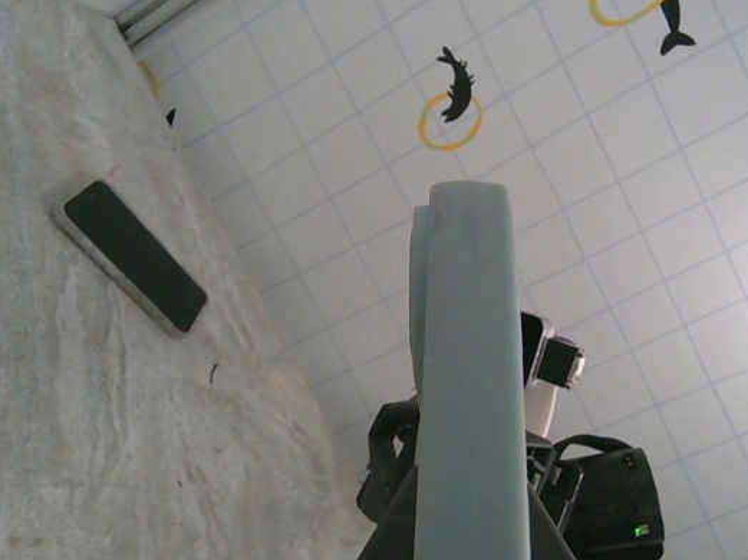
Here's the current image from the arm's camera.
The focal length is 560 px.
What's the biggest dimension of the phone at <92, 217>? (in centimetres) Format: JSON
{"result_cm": 14.4}

